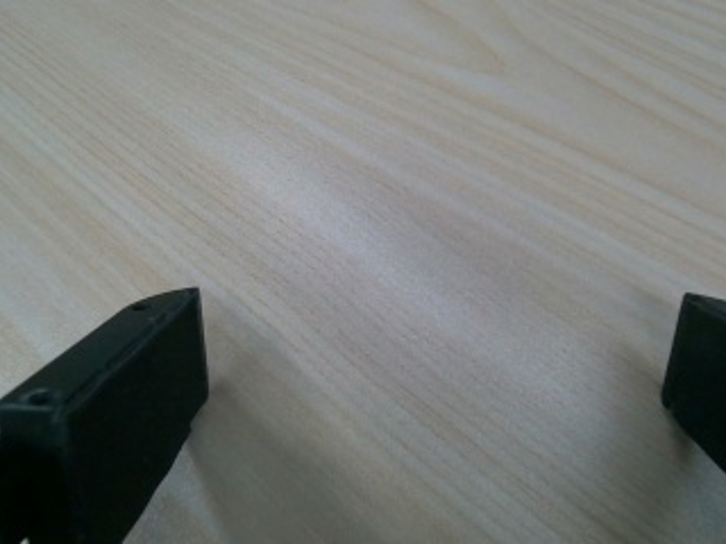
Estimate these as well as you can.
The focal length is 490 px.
In the real scene, the surface at column 659, row 334 and the surface at column 350, row 470 are separated by 7 cm, point to point.
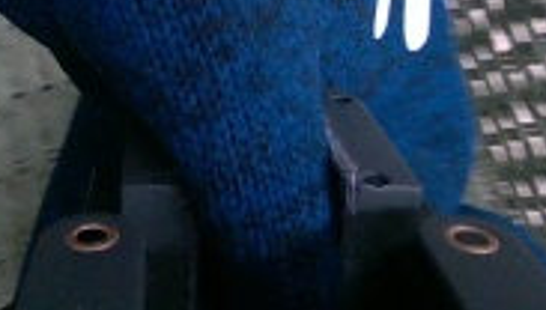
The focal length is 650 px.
In the real scene, the surface at column 16, row 162 and the surface at column 237, row 13 are separated by 16 cm, point to point.
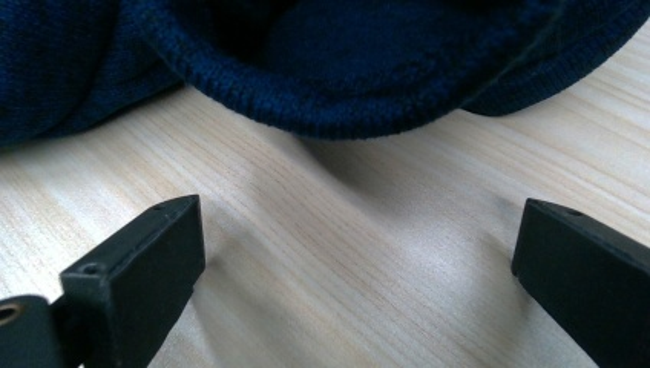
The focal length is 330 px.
In the real scene, the surface at column 367, row 276 and the surface at column 25, row 177 are separated by 12 cm, point to point.
